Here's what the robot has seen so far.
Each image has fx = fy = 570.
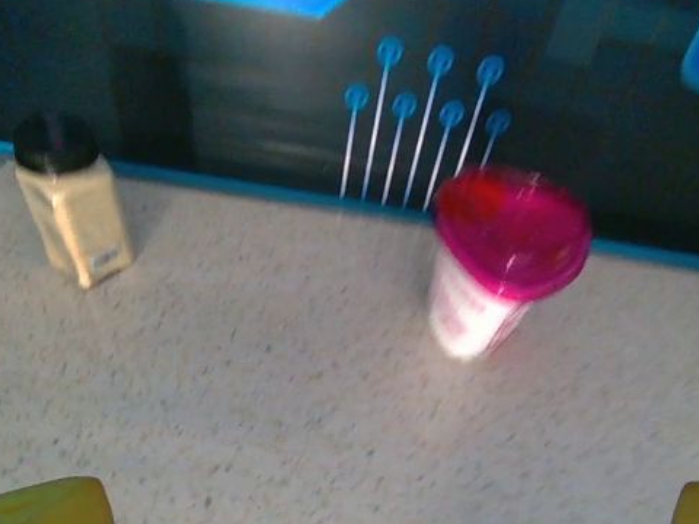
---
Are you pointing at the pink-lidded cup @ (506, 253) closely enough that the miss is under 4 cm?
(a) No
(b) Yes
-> a
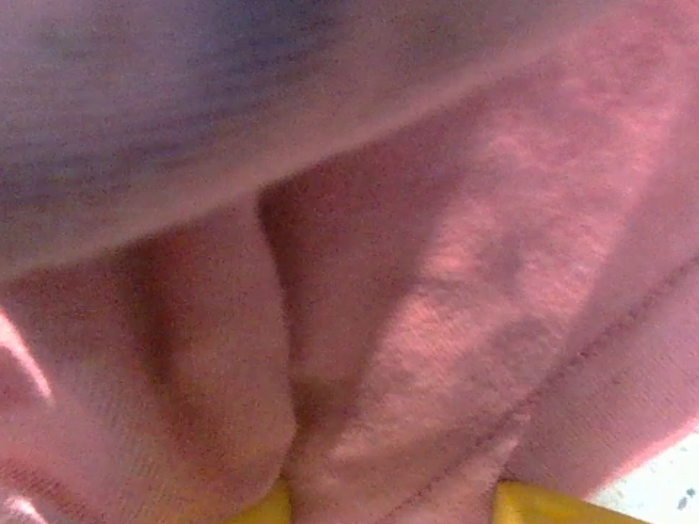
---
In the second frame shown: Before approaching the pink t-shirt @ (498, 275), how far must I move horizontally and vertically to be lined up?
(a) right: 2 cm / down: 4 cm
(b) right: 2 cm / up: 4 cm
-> b
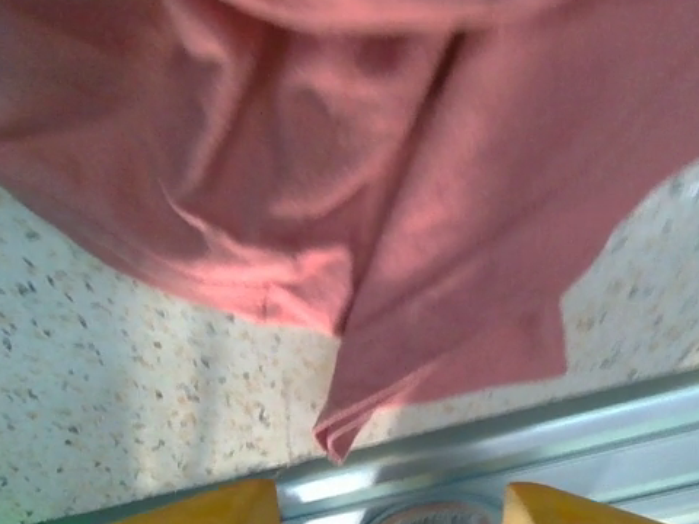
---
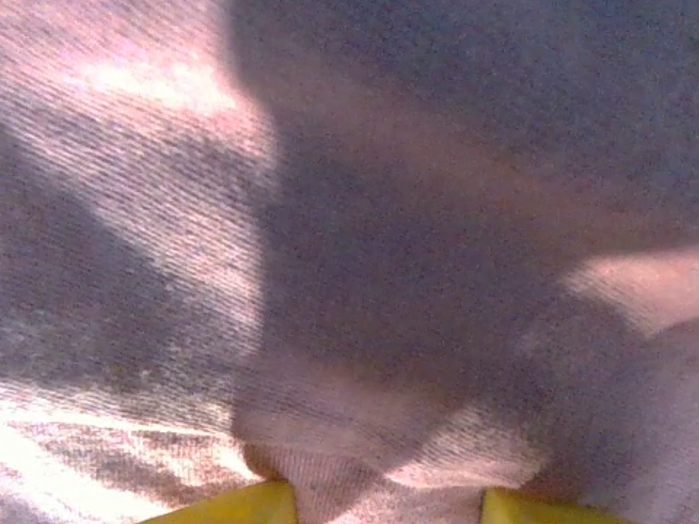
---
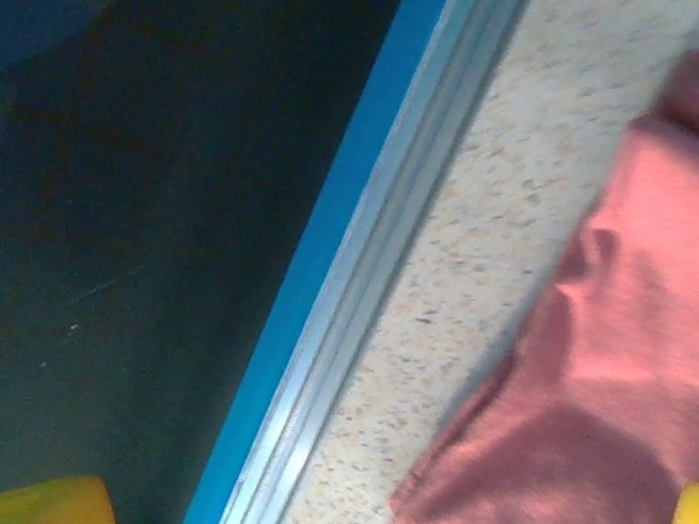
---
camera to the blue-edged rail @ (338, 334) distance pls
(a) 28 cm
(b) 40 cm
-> a
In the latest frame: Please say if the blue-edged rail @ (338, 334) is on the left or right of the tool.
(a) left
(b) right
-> a
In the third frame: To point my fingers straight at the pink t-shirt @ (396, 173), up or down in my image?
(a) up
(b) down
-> a
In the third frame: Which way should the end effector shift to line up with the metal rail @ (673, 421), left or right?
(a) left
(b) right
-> b
